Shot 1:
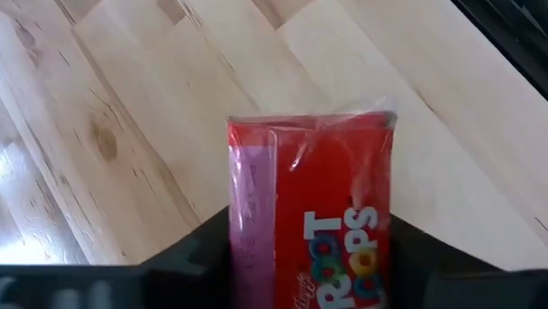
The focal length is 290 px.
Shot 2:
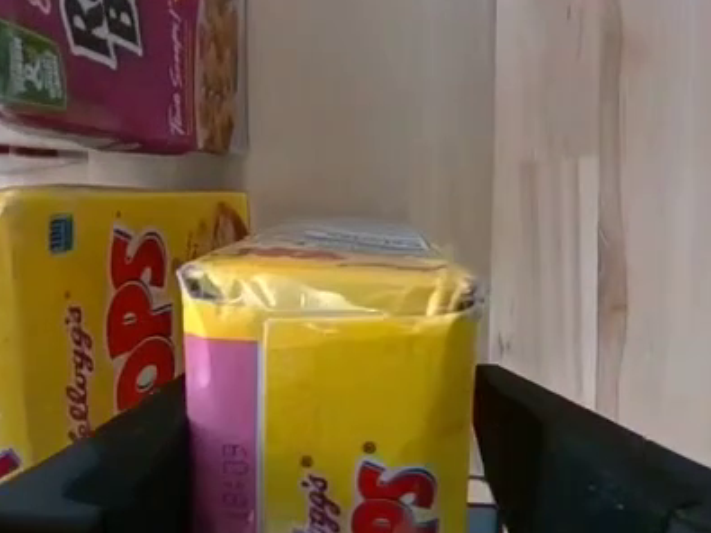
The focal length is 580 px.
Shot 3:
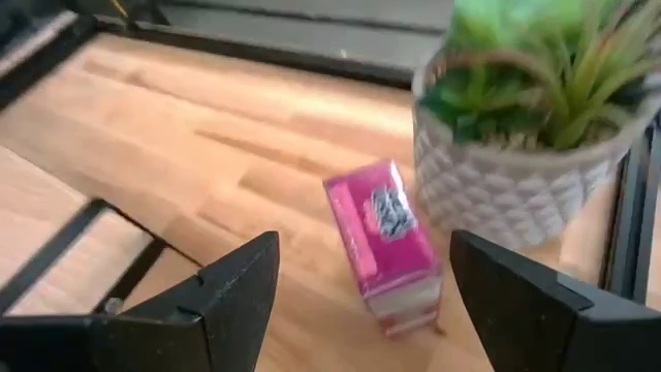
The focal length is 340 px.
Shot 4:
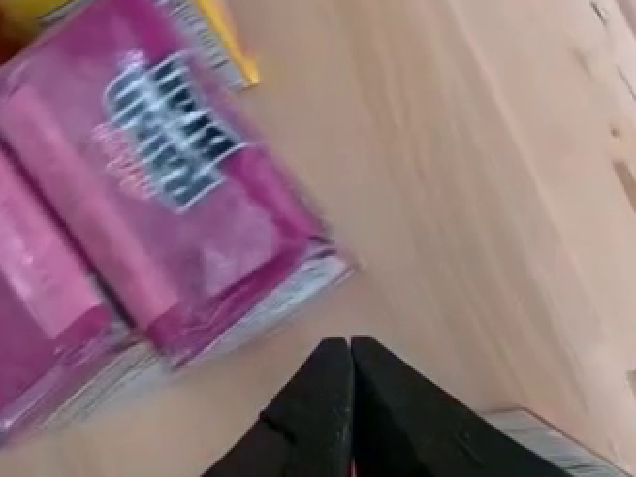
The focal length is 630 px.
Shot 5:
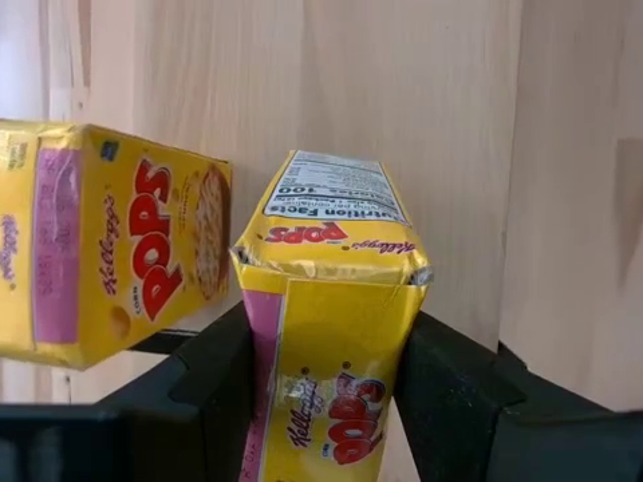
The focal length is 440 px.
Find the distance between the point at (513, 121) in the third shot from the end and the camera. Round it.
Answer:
Relative to the camera, the point at (513, 121) in the third shot from the end sits at a depth of 18 centimeters.
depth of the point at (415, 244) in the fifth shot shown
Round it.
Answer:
The depth of the point at (415, 244) in the fifth shot shown is 9 centimeters.
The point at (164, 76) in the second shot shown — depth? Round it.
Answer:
The scene depth at the point at (164, 76) in the second shot shown is 14 centimeters.
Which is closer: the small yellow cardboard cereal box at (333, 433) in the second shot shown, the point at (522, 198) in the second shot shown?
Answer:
Between the small yellow cardboard cereal box at (333, 433) in the second shot shown and the point at (522, 198) in the second shot shown, the one closer to the camera is the small yellow cardboard cereal box at (333, 433) in the second shot shown.
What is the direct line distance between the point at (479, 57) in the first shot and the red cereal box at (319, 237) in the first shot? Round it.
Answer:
The direct distance between the point at (479, 57) in the first shot and the red cereal box at (319, 237) in the first shot works out to 17 centimeters.
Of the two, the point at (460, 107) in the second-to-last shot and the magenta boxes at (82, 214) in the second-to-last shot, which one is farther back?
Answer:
Comparing how far the point at (460, 107) in the second-to-last shot and the magenta boxes at (82, 214) in the second-to-last shot are from the camera, the farther is the point at (460, 107) in the second-to-last shot.
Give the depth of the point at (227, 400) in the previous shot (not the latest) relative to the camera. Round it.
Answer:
The depth of the point at (227, 400) in the previous shot (not the latest) is 38 centimeters.
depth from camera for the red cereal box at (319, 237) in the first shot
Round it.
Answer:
In camera coordinates, the red cereal box at (319, 237) in the first shot has a depth of 7 centimeters.
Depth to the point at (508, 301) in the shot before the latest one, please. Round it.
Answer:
Along the camera's viewing axis, the point at (508, 301) in the shot before the latest one is 37 centimeters out.
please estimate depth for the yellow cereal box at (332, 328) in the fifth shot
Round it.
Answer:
The picture puts the yellow cereal box at (332, 328) in the fifth shot at a depth of 9 centimeters.
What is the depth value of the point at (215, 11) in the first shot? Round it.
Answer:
The point at (215, 11) in the first shot is at a depth of 21 centimeters.
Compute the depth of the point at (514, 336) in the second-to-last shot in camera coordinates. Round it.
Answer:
The distance from the camera to the point at (514, 336) in the second-to-last shot comes out to 37 centimeters.
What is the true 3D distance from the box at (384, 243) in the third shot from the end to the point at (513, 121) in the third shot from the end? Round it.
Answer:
The point at (513, 121) in the third shot from the end lies at a distance from the box at (384, 243) in the third shot from the end of about 10 centimeters.
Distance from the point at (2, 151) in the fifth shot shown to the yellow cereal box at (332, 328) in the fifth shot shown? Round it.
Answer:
The vector from the yellow cereal box at (332, 328) in the fifth shot shown to the point at (2, 151) in the fifth shot shown has a length of 11 centimeters.
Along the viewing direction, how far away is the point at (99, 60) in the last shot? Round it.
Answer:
Seen from the camera, the point at (99, 60) in the last shot lies at a depth of 39 centimeters.
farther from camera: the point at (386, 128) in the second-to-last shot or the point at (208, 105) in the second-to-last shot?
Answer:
As for the point at (386, 128) in the second-to-last shot and the point at (208, 105) in the second-to-last shot, the farther away is the point at (386, 128) in the second-to-last shot.
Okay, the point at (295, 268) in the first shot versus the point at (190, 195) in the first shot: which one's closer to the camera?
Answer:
Between the point at (190, 195) in the first shot and the point at (295, 268) in the first shot, the nearer to the camera turns out to be the point at (295, 268) in the first shot.
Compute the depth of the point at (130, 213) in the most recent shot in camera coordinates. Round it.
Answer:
Along the camera's viewing axis, the point at (130, 213) in the most recent shot is 14 centimeters out.
